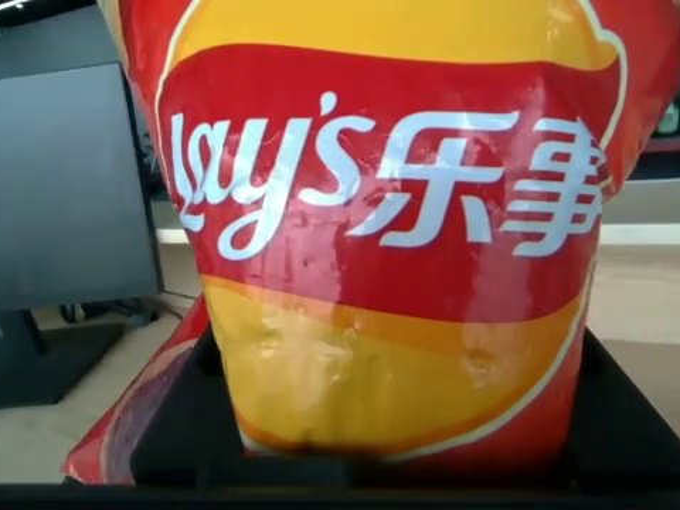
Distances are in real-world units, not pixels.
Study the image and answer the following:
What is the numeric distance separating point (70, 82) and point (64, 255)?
20.4 centimetres

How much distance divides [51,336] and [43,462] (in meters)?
0.280

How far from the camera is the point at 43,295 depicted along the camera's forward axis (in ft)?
1.924

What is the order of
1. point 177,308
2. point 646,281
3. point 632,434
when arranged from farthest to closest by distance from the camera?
point 177,308 → point 646,281 → point 632,434

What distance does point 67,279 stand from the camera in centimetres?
57.9

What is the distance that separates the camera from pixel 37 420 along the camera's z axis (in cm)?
54.5

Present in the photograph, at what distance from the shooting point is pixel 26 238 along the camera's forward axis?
1.904ft

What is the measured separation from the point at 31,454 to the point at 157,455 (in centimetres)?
54.1

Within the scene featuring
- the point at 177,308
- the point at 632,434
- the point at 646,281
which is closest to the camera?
the point at 632,434

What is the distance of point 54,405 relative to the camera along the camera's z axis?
1.859 ft

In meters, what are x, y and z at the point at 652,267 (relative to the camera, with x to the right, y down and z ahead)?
(0.317, 0.012, 0.464)

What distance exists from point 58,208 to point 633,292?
2.162ft

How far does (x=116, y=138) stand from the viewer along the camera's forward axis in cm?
54.6

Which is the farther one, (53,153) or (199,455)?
(53,153)

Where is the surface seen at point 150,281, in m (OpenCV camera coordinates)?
(-0.228, 0.032, 0.570)

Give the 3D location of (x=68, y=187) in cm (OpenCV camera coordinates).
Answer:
(-32.2, -8.0, 56.2)

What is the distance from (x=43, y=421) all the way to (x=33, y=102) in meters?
0.371

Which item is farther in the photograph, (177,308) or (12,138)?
(177,308)

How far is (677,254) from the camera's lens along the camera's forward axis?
1.478 ft

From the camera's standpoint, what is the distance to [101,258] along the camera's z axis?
57.0 cm

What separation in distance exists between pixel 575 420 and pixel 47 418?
0.623 metres

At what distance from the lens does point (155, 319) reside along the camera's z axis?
736mm
